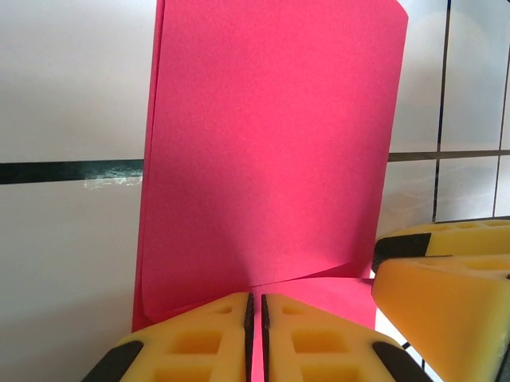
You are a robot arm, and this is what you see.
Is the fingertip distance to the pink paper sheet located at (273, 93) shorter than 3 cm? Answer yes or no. no
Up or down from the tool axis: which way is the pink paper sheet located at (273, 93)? up
